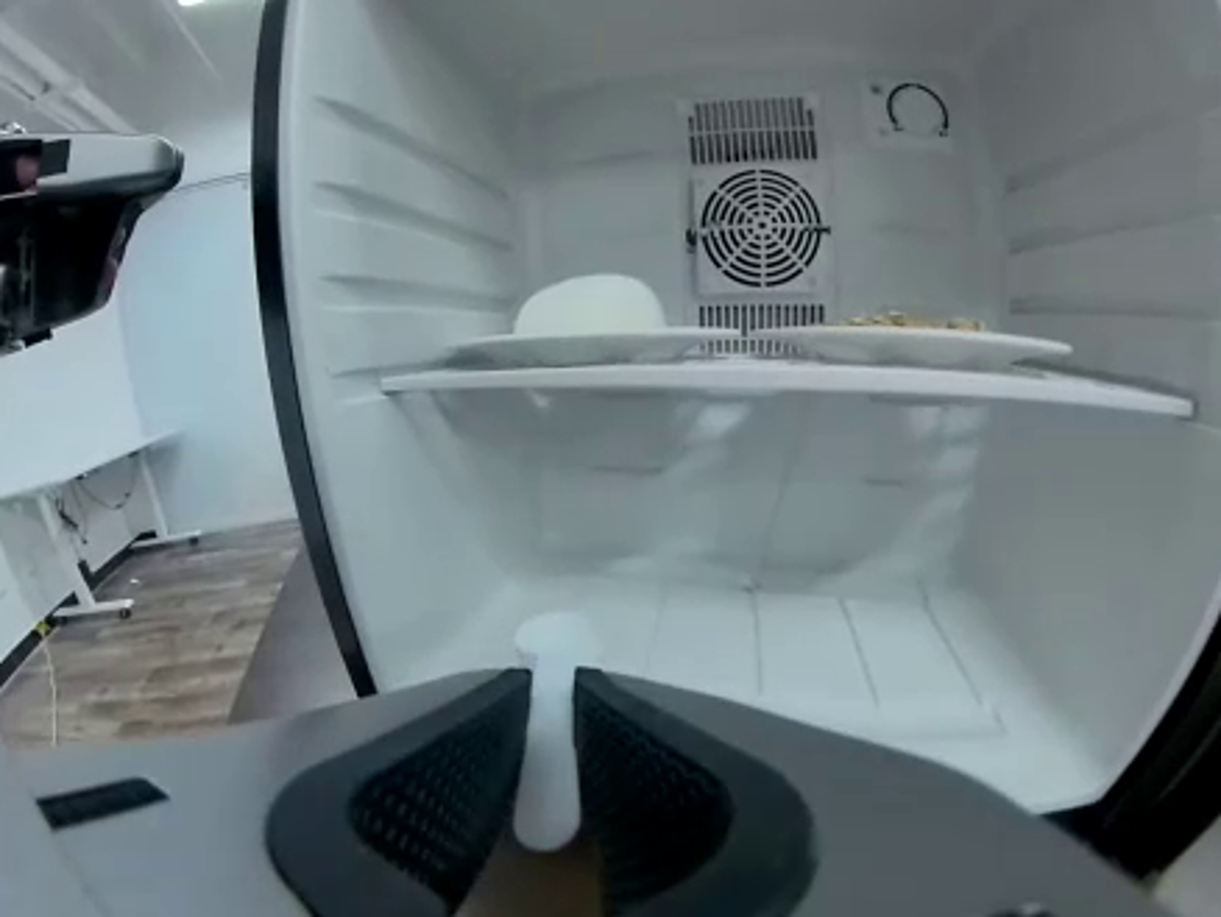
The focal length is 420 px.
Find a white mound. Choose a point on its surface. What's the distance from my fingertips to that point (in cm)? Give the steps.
Where the fingertips would meet: at (533, 664), depth ≈ 10.7 cm
White mound: at (589, 310), depth ≈ 19.2 cm
Forward = object depth − fingertip depth = 19.2 − 10.7 = 8.5 cm
Right of the fingertips ≈ 2.1 cm
Down from the fingertips ≈ -12.7 cm
Distance = √(forward² + right² + down²) = √(8.5² + 2.1² + (-12.7)²) = 15.4 cm
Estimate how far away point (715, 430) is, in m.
0.303
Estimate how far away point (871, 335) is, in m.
0.121
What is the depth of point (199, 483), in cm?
238.6
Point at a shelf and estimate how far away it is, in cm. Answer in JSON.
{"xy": [787, 380], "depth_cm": 12.6}
